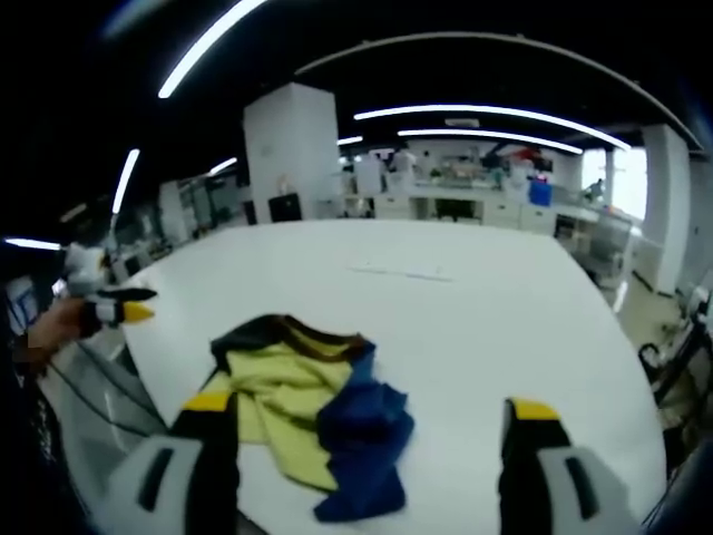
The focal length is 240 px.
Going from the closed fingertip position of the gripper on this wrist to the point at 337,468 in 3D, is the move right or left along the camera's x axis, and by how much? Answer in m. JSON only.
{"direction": "left", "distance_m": 0.040}

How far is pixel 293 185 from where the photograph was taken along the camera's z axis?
2653 mm

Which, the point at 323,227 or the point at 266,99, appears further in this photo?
the point at 266,99

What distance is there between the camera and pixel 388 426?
0.20m

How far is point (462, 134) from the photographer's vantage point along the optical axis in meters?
5.11

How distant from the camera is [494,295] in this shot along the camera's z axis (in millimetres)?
455

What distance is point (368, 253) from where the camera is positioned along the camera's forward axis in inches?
29.47

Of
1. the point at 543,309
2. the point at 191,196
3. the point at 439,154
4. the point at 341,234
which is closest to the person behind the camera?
the point at 543,309

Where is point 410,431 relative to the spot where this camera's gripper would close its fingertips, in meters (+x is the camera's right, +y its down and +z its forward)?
(0.036, 0.095, 0.083)

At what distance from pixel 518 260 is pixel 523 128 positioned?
6.73 metres

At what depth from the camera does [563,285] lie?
452mm

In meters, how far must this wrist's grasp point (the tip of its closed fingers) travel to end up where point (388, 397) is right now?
0.14

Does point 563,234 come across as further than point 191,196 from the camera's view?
No

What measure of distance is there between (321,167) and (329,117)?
2.897 feet

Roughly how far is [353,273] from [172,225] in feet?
19.24

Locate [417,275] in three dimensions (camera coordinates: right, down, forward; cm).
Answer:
(12.8, -3.2, 57.4)

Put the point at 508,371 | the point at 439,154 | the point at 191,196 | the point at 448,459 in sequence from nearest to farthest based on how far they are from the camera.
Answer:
the point at 448,459 → the point at 508,371 → the point at 191,196 → the point at 439,154

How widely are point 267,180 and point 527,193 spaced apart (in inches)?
123.97

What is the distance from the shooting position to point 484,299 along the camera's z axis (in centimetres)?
45.0

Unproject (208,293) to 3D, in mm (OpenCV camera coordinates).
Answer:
(-478, 15, 601)

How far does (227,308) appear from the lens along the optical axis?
0.51m

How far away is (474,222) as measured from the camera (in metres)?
3.06

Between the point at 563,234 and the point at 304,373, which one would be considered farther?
the point at 563,234

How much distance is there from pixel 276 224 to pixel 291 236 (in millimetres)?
480

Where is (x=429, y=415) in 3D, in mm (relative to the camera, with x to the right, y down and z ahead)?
(76, 150, 242)

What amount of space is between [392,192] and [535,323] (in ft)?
7.80

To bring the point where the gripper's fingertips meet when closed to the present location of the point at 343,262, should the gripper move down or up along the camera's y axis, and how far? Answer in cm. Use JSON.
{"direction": "up", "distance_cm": 13.4}
